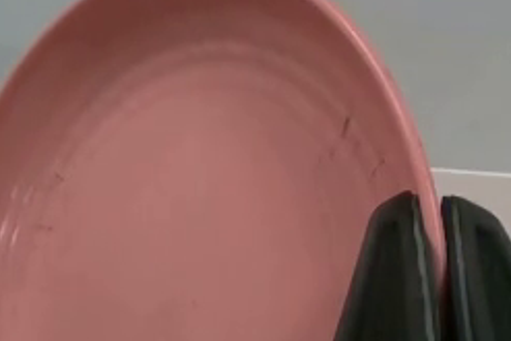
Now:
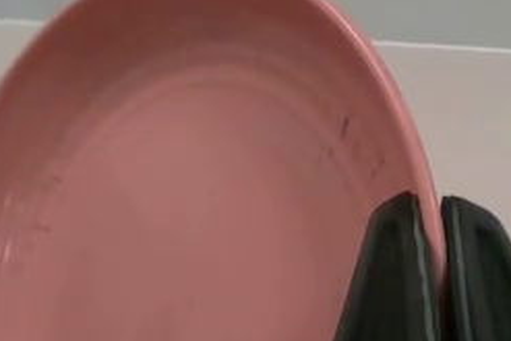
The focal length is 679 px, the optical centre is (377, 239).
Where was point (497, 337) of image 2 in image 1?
on the gripper
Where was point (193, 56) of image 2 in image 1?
moved
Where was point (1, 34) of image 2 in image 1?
out of view
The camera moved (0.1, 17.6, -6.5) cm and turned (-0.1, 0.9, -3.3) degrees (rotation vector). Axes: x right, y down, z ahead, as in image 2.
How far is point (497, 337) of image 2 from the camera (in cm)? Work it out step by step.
Same point in image 1: it moves with the camera, so can't triangulate
Depth by eye ≈ 9.4 cm
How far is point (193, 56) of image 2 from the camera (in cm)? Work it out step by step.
Same point in image 1: it moved, so can't triangulate
Depth by eye ≈ 17.5 cm
